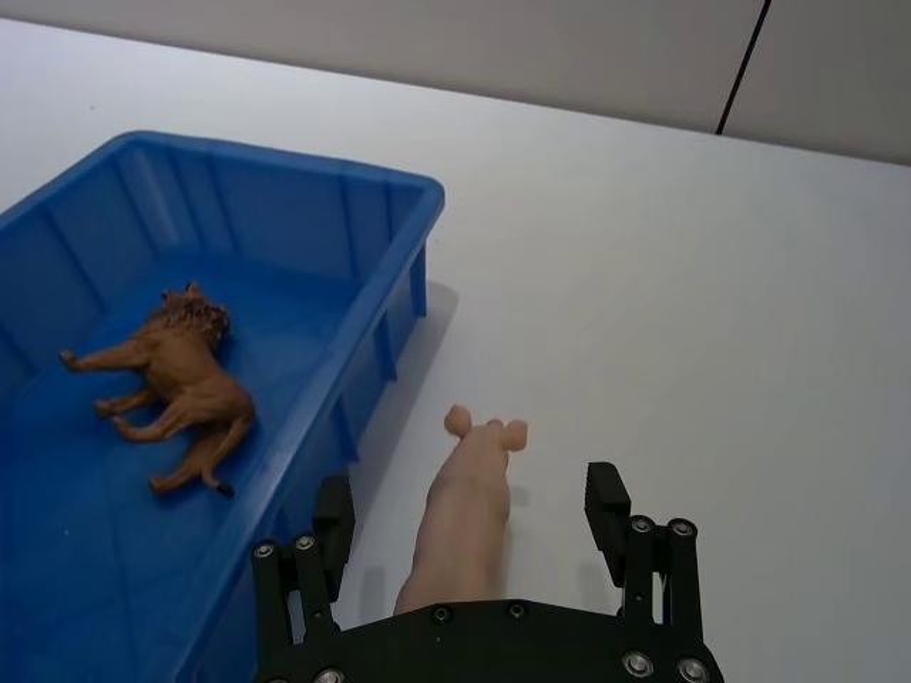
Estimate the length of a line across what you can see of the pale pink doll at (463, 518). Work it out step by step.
Actual size ≈ 2.8 cm
Opposite edges: (426, 509), (507, 530)
Size in pixels = √((507 - 426)² + (530 - 509)²) = 84 px
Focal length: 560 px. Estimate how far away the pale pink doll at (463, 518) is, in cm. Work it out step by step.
Depth = focal length · actual size / size in pixels = 560 · 2.8 / 84 = 18.7 cm
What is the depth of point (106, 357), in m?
0.237
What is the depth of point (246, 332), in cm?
29.1
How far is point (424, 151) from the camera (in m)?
0.422
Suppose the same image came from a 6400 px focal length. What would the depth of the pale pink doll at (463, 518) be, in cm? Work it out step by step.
Depth = focal length · actual size / size in pixels = 6400 · 2.8 / 84 = 213.3 cm
